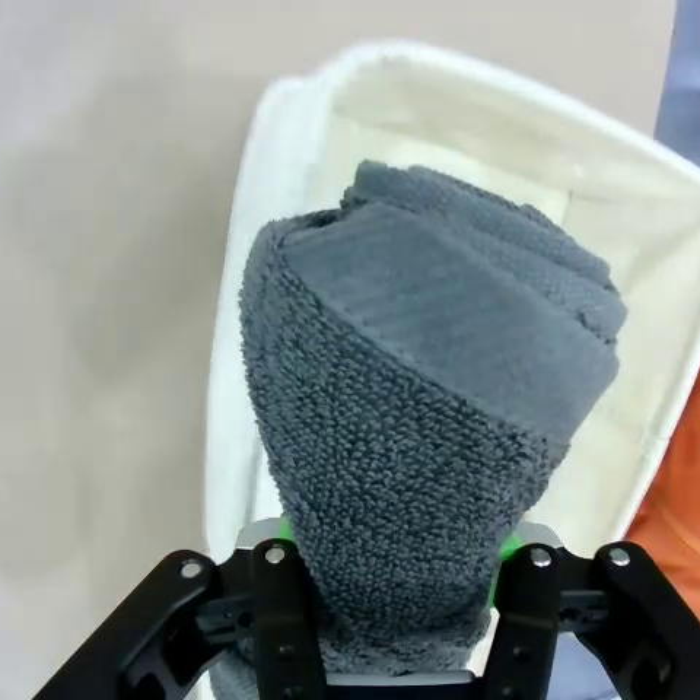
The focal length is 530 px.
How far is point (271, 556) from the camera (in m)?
0.10
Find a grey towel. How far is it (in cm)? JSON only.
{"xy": [430, 328], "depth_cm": 8.3}
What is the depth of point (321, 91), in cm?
14.4
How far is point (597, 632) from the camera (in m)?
0.10
